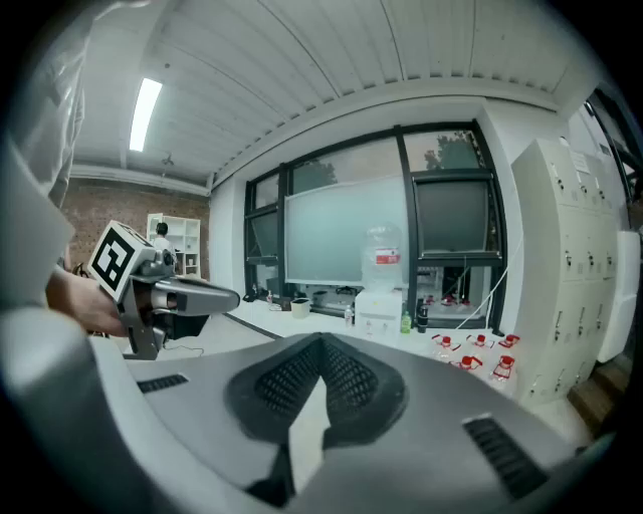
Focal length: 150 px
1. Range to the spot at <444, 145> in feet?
3.7 feet
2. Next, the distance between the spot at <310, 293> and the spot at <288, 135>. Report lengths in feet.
7.0 feet
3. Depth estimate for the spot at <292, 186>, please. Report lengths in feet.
6.9 feet
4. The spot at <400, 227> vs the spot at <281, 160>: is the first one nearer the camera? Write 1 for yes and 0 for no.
1
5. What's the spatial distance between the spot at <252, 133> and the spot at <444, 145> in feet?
8.0 feet
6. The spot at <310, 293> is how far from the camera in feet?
6.8 feet
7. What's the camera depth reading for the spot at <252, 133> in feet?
5.5 feet
